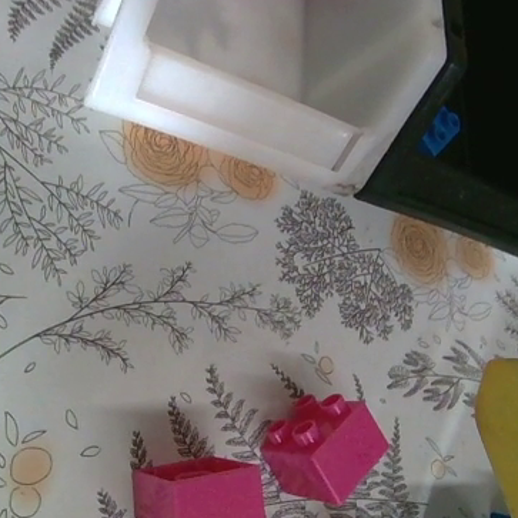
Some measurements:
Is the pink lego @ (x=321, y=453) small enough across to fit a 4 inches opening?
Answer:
Yes
